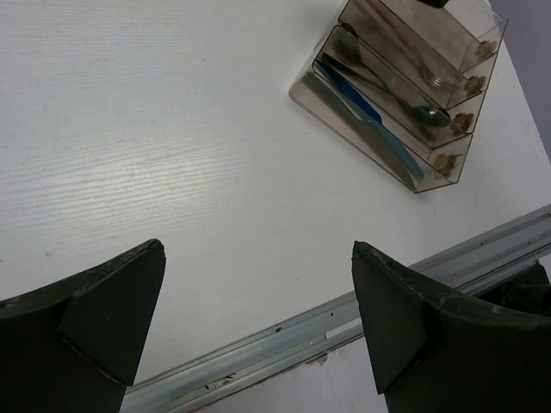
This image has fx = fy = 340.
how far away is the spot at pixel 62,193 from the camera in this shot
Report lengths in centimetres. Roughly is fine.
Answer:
Approx. 31 centimeters.
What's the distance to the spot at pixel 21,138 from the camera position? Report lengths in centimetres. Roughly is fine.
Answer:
Approx. 30 centimeters.
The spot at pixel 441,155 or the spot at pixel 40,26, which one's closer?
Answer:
The spot at pixel 40,26.
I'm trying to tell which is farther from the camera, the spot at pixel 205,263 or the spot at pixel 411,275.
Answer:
The spot at pixel 205,263.
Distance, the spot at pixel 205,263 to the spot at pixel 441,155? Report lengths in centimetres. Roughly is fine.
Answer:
Approx. 34 centimeters.
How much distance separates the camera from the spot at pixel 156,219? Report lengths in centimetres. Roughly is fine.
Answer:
Approx. 33 centimeters.
